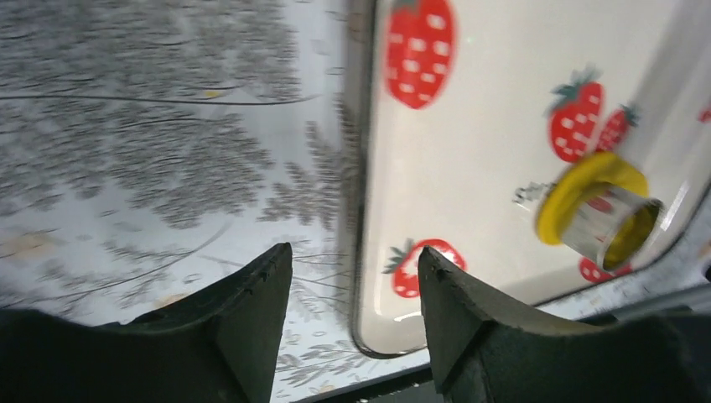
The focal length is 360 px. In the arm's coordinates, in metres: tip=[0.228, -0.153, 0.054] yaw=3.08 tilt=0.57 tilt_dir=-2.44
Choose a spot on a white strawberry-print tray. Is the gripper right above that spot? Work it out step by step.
White strawberry-print tray: pixel (521, 84)
Spot straight below the gripper: (316, 204)
Offset right in the image ≈ 0.122 m
Offset up in the image ≈ 0.052 m
Image right, in the arm's axes = (cos(yaw), sin(yaw)) = (cos(3.08), sin(3.08)) = (-0.998, 0.062)
Image up, in the arm's axes = (-sin(yaw), cos(yaw)) = (-0.062, -0.998)
Move = offset right × image right + offset up × image up = 0.122 × (-0.998, 0.062) + 0.052 × (-0.062, -0.998) = (-0.125, -0.044) m
Target = tip + move = (0.228, -0.153) + (-0.125, -0.044) = (0.103, -0.197) m
Length of the move = √((-0.125)² + (-0.044)²) = 0.133 m
Lined up (within 0.02 m)? 0.133 ≥ 0.02, so no
